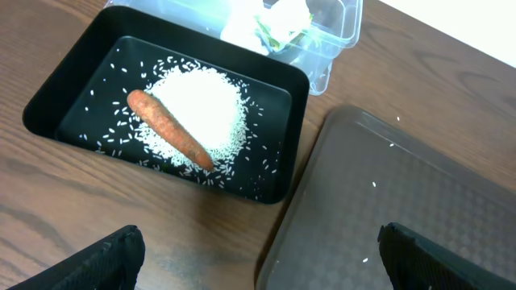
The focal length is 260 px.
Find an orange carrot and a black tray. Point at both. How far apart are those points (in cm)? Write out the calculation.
Orange carrot: pixel (170, 130), depth ≈ 29.4 cm
Black tray: pixel (60, 97), depth ≈ 28.4 cm
Difference in the image plane ≈ 12.3 cm
Depth difference = 29.4 − 28.4 = 1.0 cm
Straight-line distance = √(difference in the image plane² + depth difference²) = √(12.3² + 1.0²) = 12.3 cm
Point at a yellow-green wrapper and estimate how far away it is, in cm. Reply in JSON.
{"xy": [282, 28], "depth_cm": 32.6}
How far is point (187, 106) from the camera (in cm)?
33.2
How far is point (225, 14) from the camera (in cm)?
34.6
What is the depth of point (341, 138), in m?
0.36
